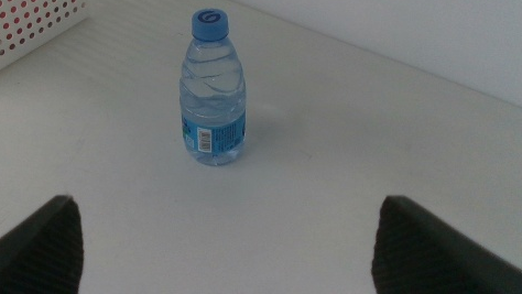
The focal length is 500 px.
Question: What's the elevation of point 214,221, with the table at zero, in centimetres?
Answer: 0.0 centimetres

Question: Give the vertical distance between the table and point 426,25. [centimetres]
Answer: 5.2 centimetres

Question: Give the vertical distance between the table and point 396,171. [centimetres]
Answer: 0.0 centimetres

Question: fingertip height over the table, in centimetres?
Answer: 28.0 centimetres

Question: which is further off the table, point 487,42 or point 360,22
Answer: Point 487,42

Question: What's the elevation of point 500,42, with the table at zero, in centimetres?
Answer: 6.0 centimetres

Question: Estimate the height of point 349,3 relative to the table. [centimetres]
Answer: 5.1 centimetres

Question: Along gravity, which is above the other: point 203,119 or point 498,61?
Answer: Point 203,119

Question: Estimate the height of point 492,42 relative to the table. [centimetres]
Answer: 5.7 centimetres

